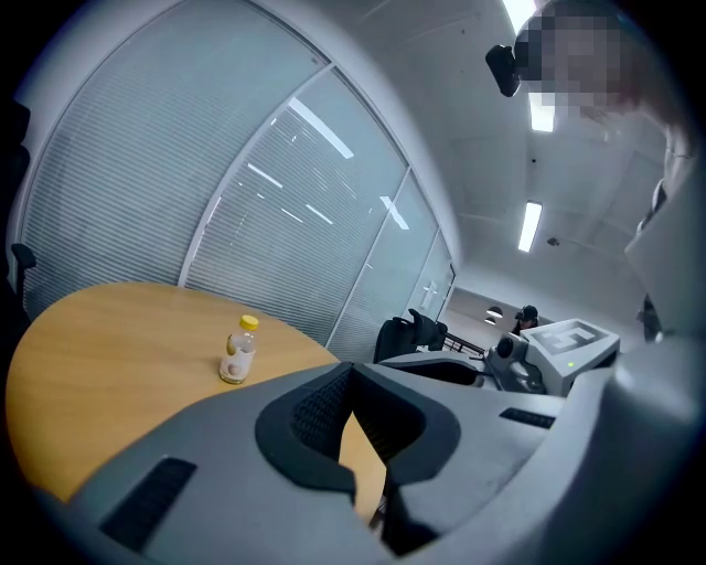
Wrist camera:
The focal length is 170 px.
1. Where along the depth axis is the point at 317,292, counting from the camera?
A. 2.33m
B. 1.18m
B. 1.18m
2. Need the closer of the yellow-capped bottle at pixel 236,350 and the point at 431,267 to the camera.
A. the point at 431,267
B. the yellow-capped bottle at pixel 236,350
B. the yellow-capped bottle at pixel 236,350
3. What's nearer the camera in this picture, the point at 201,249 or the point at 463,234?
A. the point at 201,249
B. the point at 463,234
A. the point at 201,249
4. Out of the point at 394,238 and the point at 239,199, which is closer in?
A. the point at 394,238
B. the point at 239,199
B. the point at 239,199
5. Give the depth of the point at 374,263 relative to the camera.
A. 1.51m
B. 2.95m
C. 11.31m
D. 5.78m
A. 1.51m
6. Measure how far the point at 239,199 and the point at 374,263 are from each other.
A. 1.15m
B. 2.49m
A. 1.15m
